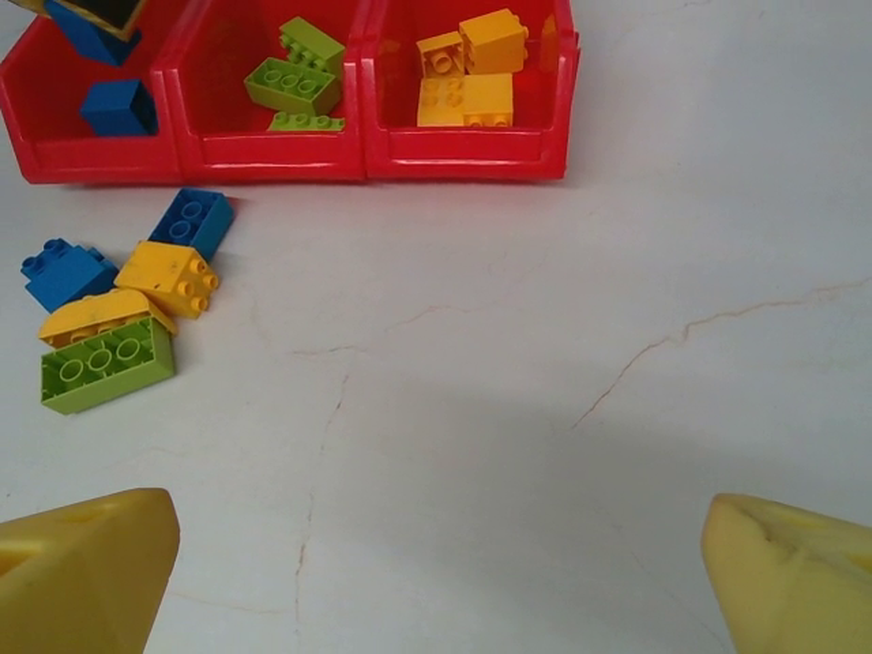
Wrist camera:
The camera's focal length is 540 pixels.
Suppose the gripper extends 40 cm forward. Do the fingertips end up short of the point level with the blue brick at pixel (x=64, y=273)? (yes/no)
no
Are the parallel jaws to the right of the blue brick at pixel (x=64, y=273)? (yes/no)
yes
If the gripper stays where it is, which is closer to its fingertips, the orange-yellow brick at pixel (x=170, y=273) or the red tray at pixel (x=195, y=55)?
orange-yellow brick
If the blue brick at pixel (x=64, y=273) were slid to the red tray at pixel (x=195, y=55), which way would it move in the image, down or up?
up
